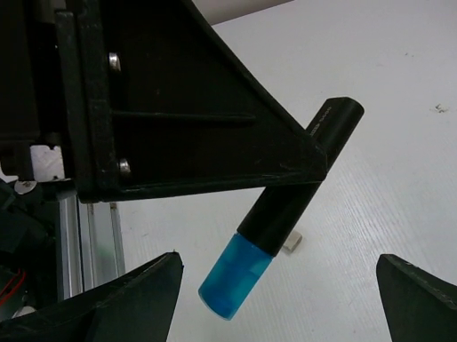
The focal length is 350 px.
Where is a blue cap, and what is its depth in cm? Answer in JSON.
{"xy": [241, 264], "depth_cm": 14.3}
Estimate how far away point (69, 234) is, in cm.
40.2
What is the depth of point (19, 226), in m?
0.35
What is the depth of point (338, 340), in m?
0.33
